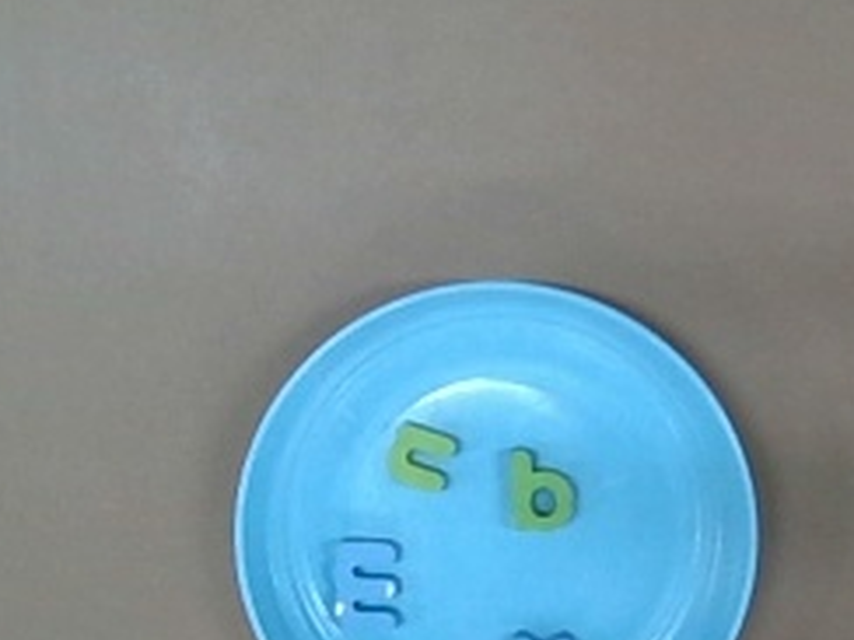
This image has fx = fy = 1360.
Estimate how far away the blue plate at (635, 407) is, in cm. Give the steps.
Physical size ≈ 20.0 cm
Edge pixels: (236, 535), (757, 535)
Apparent size = 757 − 236 = 521 px
Distance = focal length × physical size ÷ apparent size = 1360 × 20.0 ÷ 521 = 52.2 cm
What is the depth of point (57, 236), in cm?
52.8
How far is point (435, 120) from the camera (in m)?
0.529
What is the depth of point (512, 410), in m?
0.536
